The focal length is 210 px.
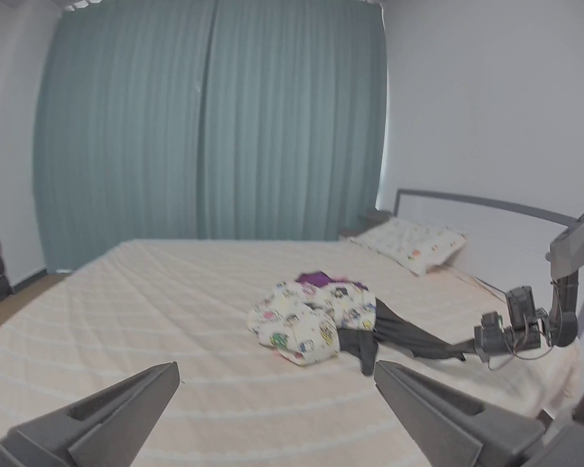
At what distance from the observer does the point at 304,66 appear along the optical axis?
1.59 metres

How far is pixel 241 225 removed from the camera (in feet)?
5.70

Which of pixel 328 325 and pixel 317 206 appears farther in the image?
pixel 317 206

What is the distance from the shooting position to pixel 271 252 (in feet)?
3.95

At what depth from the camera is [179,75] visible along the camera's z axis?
1.37 metres

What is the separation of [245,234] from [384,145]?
149.0 centimetres

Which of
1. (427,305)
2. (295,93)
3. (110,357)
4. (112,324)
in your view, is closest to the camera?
(110,357)

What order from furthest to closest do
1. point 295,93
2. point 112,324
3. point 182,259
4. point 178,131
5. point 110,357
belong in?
1. point 295,93
2. point 178,131
3. point 182,259
4. point 112,324
5. point 110,357

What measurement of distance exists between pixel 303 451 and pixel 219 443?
0.13 m

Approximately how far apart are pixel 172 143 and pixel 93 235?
42.36 inches

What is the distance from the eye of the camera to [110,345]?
34.3cm

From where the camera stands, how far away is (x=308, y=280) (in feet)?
2.32

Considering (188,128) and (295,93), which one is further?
(295,93)

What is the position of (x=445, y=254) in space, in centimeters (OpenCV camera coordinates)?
(83.3, 9.1, 102.1)

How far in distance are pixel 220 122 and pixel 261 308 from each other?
1.54 meters

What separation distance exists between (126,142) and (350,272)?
187.7 centimetres

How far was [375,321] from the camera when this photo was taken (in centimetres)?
50.8

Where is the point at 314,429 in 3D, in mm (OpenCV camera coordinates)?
(43, 306, 254)

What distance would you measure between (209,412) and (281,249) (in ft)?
3.41

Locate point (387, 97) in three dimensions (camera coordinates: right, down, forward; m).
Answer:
(0.897, -1.291, 1.780)

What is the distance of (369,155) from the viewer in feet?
6.25

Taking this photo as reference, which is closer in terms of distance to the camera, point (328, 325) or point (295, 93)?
point (328, 325)

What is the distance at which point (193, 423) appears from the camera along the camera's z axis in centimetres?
23.3
